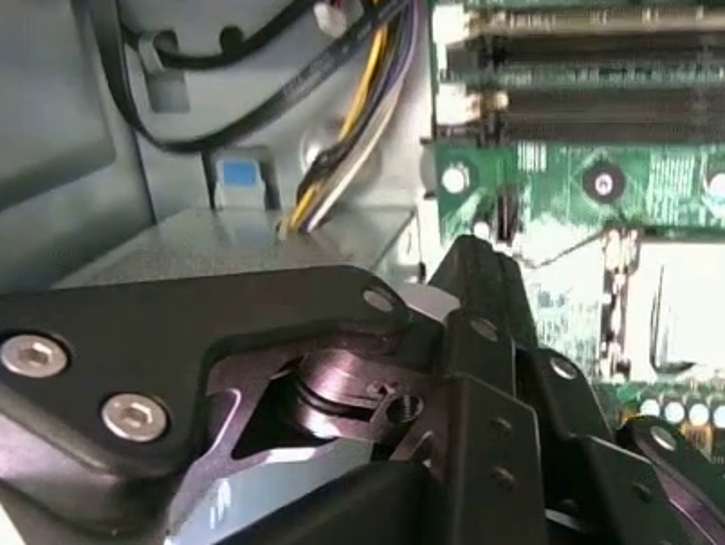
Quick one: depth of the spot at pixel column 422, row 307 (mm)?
I'd say 132 millimetres.

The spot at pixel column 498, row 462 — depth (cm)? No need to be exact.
Around 8 centimetres.

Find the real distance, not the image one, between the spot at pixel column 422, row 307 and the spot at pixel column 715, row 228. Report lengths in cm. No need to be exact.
It's about 11 centimetres.

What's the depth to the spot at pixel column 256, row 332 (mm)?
I'd say 93 millimetres.

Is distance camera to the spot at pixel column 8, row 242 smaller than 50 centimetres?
yes

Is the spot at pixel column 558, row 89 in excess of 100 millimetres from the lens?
yes

